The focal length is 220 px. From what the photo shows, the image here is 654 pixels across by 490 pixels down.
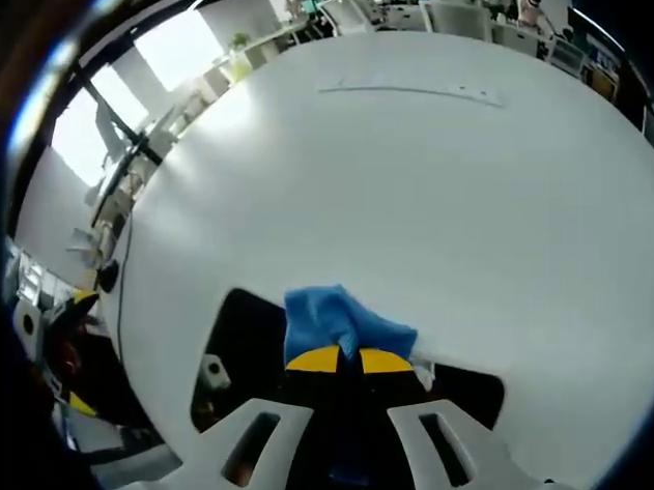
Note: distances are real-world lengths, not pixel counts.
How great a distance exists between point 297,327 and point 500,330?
0.135 meters

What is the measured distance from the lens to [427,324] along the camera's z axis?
125 millimetres

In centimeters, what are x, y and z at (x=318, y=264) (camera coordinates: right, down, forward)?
(-0.6, 1.5, 16.9)

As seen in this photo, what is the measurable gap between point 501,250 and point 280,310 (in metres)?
0.174

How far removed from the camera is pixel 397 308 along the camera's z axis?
13.6cm

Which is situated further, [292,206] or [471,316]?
[292,206]

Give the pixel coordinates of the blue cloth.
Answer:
(333, 320)

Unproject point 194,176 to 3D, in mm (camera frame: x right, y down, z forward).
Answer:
(-231, -119, 317)

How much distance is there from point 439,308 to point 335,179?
0.475 feet

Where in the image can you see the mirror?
(246,348)

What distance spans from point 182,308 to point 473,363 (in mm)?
272

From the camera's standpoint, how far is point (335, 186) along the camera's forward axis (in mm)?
198

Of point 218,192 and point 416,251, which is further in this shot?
point 218,192

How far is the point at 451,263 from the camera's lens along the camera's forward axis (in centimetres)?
13.6

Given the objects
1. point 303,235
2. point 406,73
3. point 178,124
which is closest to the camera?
point 303,235

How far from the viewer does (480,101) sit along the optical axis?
19.9cm

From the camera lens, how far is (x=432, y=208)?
6.23 inches

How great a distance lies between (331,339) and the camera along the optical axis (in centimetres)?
11.1

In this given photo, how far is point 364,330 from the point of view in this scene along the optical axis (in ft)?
0.353
